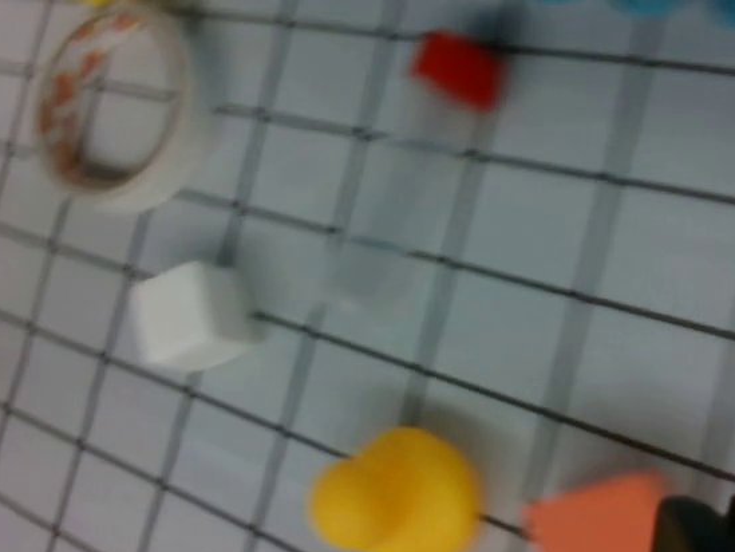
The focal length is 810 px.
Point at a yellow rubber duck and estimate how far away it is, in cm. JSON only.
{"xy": [400, 503], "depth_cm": 26.2}
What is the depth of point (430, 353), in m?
0.307
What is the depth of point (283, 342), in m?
0.335
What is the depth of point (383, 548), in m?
0.268
